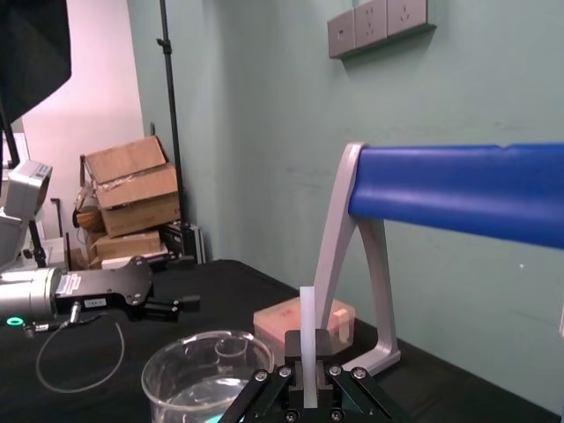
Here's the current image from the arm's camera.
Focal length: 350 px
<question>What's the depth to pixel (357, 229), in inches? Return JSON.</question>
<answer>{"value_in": 35.0}</answer>
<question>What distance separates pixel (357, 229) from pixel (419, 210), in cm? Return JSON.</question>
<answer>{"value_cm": 60.5}</answer>
